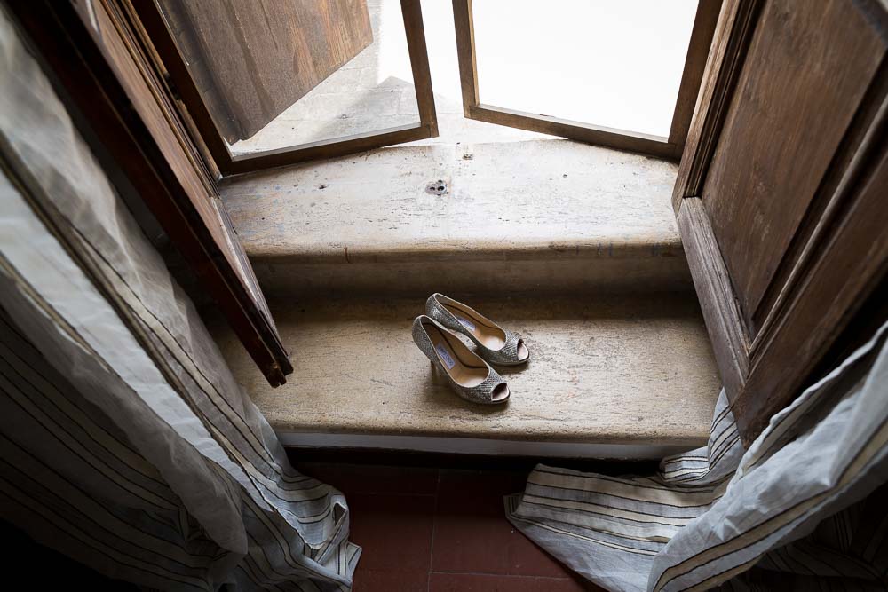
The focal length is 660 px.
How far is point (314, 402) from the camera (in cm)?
117.3
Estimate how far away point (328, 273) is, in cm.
131.2
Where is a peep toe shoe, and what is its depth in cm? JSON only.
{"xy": [479, 331], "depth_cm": 122.6}
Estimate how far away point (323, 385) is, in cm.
119.8
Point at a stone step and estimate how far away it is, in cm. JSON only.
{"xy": [551, 402], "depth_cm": 112.8}
